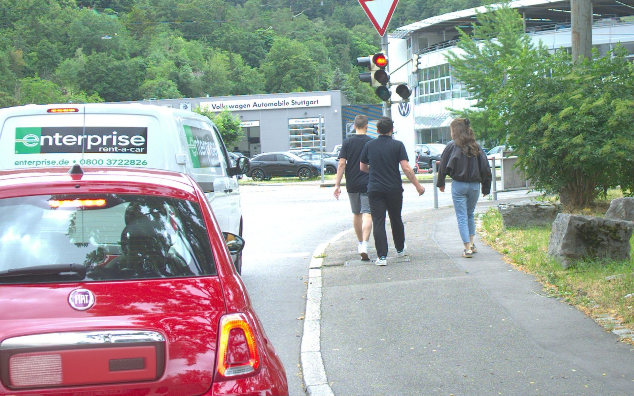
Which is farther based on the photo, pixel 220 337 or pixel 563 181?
pixel 563 181

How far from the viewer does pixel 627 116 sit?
17.4m

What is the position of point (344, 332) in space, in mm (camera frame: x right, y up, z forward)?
(240, -1118, 9205)

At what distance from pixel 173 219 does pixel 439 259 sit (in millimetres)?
9132

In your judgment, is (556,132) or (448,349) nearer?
(448,349)

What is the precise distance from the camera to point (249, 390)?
13.8ft

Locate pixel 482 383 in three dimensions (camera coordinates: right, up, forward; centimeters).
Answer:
(106, -119, 717)

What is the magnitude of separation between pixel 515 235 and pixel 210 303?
1144 cm

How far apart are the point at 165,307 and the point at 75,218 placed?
101cm

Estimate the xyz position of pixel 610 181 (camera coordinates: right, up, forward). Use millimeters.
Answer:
(4733, 198, 18125)

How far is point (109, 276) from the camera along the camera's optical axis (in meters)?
6.07

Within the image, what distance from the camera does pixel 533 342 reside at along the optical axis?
8.37 meters

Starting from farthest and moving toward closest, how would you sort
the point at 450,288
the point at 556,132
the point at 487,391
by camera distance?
the point at 556,132
the point at 450,288
the point at 487,391

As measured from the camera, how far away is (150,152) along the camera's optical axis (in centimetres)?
916

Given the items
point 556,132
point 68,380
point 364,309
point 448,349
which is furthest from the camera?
point 556,132

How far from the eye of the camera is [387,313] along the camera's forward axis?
9969 millimetres

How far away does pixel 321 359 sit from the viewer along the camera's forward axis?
808cm

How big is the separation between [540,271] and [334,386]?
4.85m

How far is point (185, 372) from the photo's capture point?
13.5ft

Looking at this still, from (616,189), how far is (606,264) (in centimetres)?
844

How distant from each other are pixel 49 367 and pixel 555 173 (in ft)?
50.0

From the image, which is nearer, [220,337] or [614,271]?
[220,337]

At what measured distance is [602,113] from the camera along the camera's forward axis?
59.0 ft
